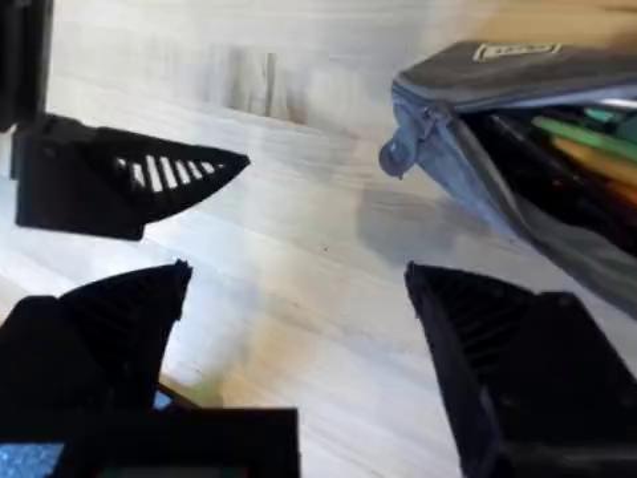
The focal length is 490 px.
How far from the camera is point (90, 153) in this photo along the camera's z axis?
205 mm

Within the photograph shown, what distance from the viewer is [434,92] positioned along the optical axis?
0.749 ft

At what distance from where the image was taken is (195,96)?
403mm

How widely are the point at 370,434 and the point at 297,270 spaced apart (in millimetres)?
142

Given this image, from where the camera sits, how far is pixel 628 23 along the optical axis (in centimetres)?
25.7

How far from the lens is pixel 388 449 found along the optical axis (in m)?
0.38

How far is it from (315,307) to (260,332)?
0.212 feet

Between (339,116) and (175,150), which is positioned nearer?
(175,150)

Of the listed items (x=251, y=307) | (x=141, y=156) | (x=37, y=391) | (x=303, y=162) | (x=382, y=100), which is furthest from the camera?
(x=251, y=307)

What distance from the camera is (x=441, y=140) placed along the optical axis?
224 mm

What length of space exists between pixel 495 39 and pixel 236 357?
327mm

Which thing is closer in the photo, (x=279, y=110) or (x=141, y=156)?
(x=141, y=156)

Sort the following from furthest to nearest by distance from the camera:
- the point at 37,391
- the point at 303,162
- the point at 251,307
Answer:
the point at 251,307
the point at 303,162
the point at 37,391

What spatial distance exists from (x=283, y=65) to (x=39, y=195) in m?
0.21

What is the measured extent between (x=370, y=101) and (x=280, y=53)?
0.267ft

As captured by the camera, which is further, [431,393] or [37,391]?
[431,393]

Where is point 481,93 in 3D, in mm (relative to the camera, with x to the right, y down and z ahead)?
(70, -63, 214)

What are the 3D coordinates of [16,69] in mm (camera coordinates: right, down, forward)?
(-115, -64, 177)

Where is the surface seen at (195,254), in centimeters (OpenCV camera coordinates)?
(-11.3, 1.4, 44.2)

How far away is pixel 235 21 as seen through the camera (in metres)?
0.37

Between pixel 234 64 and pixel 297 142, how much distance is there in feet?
0.27

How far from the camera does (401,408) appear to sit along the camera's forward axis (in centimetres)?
37.0

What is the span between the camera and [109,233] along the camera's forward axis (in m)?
0.22
